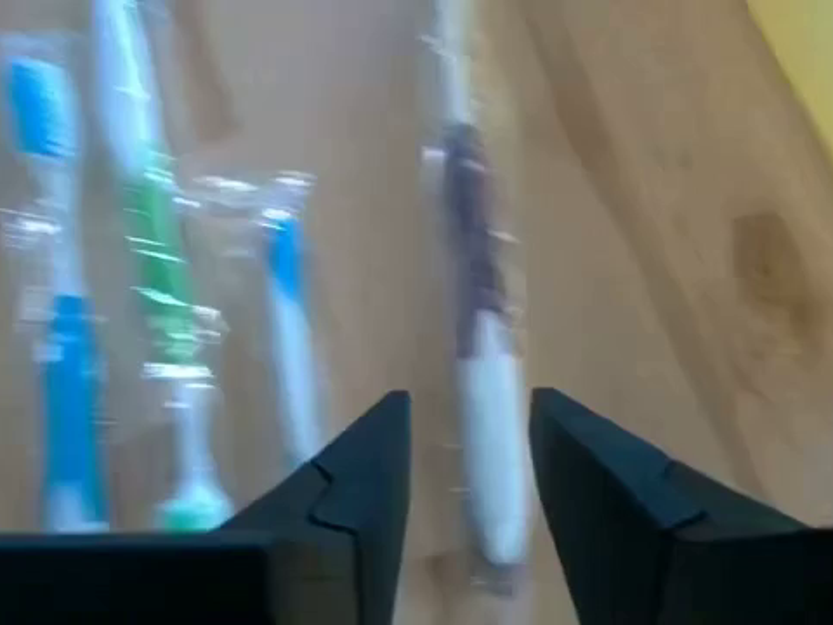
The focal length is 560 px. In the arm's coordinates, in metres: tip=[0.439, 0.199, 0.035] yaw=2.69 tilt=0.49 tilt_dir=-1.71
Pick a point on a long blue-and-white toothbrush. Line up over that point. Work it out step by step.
Long blue-and-white toothbrush: pixel (39, 80)
Where the gripper would land: (490, 399)
Gap right in the image ~ -0.124 m
Gap up in the image ~ 0.086 m
Image right, in the arm's axes = (cos(yaw), sin(yaw)) = (cos(2.69), sin(2.69)) = (-0.900, 0.436)
Image up, in the arm's axes = (-sin(yaw), cos(yaw)) = (-0.436, -0.900)
Move = gap right * image right + gap up * image up = -0.124 * (-0.900, 0.436) + 0.086 * (-0.436, -0.900) = (0.074, -0.131) m
Target = tip + move = (0.439, 0.199) + (0.074, -0.131) = (0.513, 0.068) m
Distance to move = sqrt(0.074**2 + (-0.131)**2) = 0.150 m
Lined up to begin with (within 0.02 m)? 0.150 >= 0.02, so no
